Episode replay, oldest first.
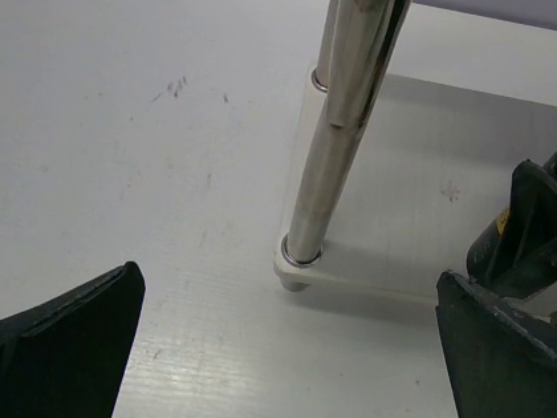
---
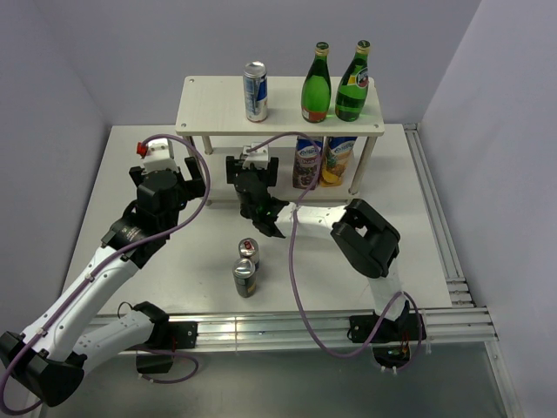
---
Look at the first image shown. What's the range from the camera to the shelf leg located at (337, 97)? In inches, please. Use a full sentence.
Measured from the camera, the shelf leg located at (337, 97) is 8.1 in away.
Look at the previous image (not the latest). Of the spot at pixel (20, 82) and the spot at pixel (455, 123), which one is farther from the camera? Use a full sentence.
Of the spot at pixel (455, 123) and the spot at pixel (20, 82), the more remote from the camera is the spot at pixel (20, 82).
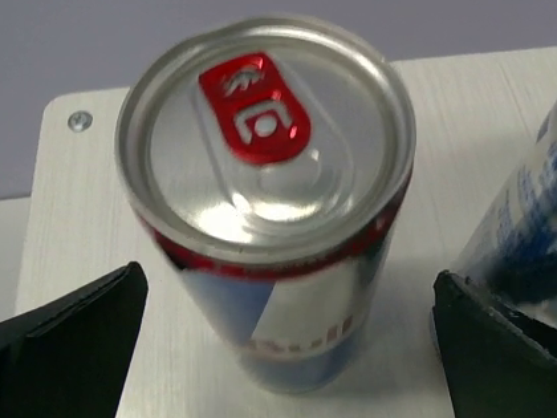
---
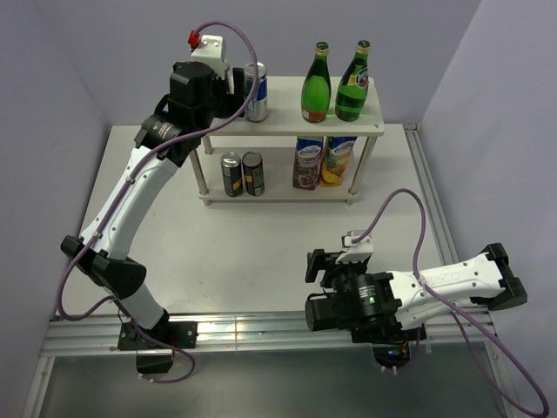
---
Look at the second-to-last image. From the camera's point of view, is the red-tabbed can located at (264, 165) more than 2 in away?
Yes.
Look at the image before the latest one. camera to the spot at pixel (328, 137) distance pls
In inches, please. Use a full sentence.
Along the camera's viewing axis, the spot at pixel (328, 137) is 3.5 in out.
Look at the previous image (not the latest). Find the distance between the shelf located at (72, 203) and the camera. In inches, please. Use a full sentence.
Relative to the camera, the shelf located at (72, 203) sits at a depth of 9.5 in.
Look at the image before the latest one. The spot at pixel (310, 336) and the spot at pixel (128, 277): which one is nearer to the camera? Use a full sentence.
Of the spot at pixel (128, 277) and the spot at pixel (310, 336), the one nearer the lens is the spot at pixel (310, 336).
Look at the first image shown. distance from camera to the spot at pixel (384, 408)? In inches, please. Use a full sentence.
The estimated depth of the spot at pixel (384, 408) from the camera is 15.5 in.
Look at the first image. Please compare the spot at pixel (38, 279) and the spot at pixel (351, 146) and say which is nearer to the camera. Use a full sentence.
The nearer to the camera, of the spot at pixel (38, 279) and the spot at pixel (351, 146), is the spot at pixel (351, 146).
